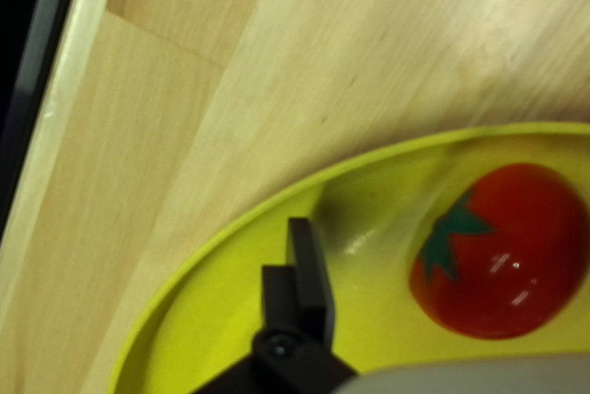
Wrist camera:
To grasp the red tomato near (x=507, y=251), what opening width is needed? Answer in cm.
around 5.4 cm
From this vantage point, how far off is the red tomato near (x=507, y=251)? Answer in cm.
around 15.1 cm
